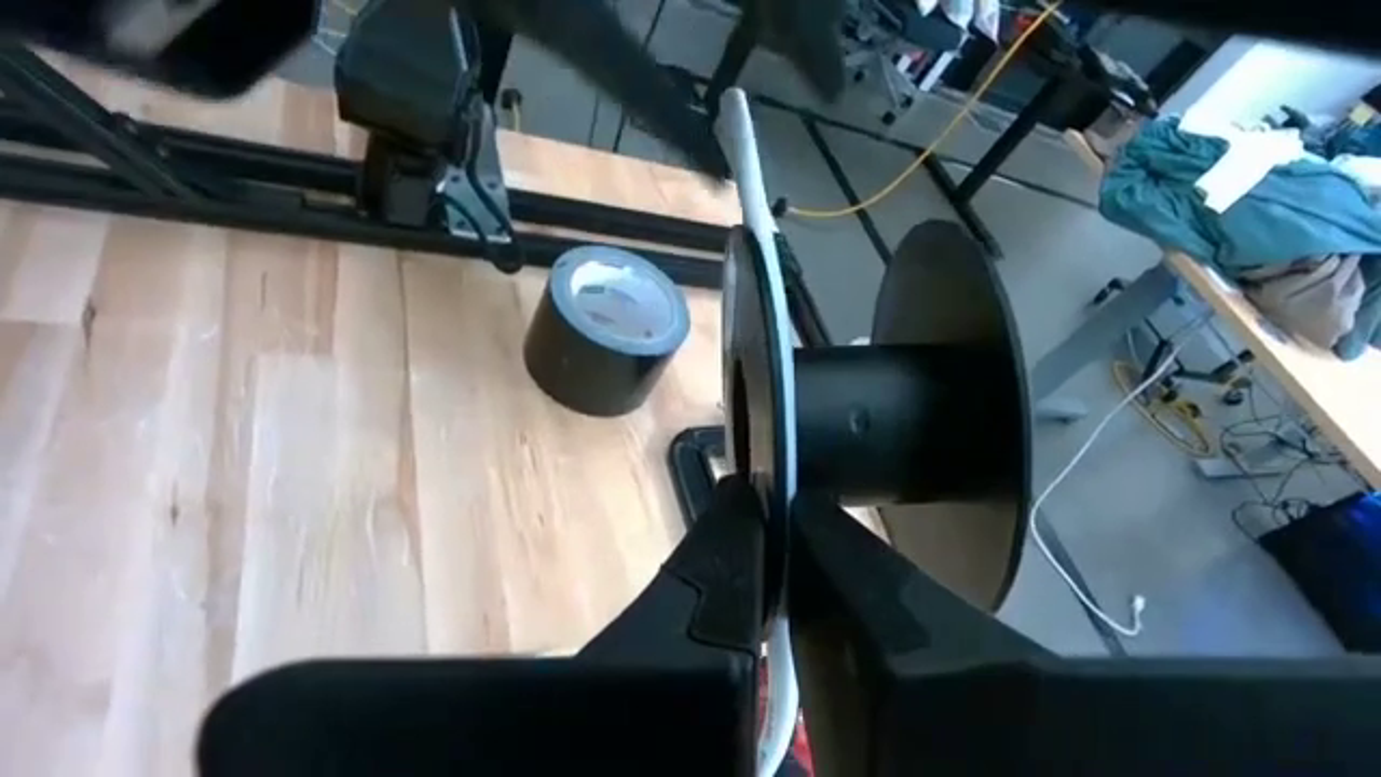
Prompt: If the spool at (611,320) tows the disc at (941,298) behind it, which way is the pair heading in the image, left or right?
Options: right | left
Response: left

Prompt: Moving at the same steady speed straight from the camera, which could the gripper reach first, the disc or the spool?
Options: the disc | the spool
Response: the disc

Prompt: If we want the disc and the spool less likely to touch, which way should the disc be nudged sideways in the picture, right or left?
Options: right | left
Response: right

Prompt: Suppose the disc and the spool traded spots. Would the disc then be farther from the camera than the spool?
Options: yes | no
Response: yes

